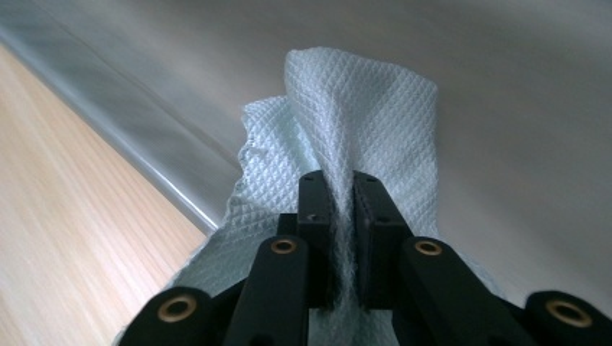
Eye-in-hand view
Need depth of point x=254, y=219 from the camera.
About 9.7 cm
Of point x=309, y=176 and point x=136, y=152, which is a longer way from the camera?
Point x=136, y=152
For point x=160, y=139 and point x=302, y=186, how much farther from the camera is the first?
About 4.6 cm
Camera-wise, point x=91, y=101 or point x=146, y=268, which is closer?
Point x=146, y=268
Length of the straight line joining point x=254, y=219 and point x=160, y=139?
About 6.8 cm
